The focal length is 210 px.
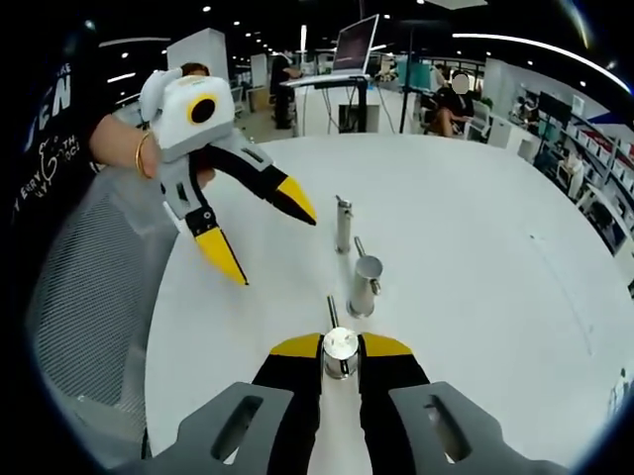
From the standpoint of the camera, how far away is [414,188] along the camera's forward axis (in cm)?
33.4

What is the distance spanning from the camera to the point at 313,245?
0.24 m

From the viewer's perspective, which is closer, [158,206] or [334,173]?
[158,206]

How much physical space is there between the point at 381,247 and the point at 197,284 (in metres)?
0.22

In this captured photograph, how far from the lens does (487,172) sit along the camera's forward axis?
0.41 metres

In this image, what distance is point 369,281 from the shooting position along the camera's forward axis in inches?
5.41

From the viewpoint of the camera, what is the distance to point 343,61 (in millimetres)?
589

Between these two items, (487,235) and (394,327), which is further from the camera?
(487,235)

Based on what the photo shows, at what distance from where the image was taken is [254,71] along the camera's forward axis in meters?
3.35

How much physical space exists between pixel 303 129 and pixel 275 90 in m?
1.79

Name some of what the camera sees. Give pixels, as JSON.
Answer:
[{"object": "cotter pin", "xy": [332, 309]}]

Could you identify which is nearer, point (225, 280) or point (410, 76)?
point (225, 280)

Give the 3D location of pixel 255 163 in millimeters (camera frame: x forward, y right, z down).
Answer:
(172, -68, -71)

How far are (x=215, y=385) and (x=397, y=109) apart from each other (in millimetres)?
2229

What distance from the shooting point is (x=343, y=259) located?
0.23 meters

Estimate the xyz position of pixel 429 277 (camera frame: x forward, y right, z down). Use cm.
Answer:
(20.9, 10.8, 3.9)

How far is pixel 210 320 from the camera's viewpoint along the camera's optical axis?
17.5cm

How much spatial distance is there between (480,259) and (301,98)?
6.408 feet
